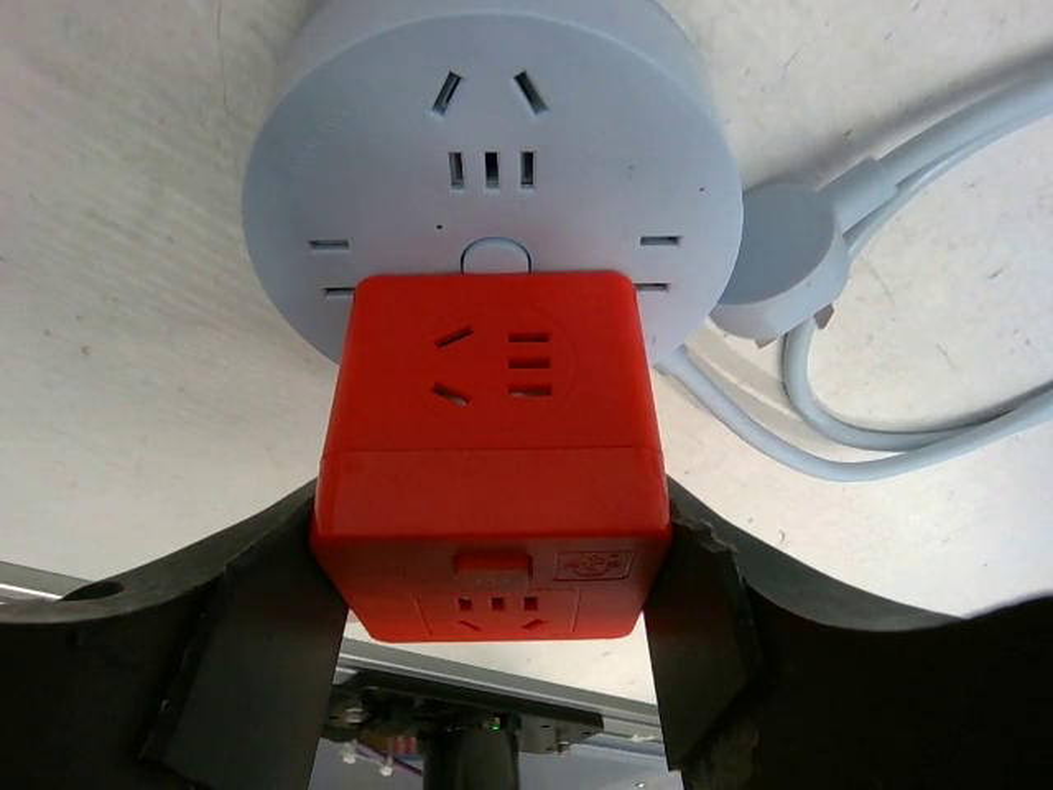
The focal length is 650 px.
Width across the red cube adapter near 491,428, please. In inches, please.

roughly 2.3in

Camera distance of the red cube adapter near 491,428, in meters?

roughly 0.111m

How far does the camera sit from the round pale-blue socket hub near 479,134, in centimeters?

roughly 10.8cm

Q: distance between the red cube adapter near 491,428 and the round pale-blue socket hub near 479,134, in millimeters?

roughly 50mm

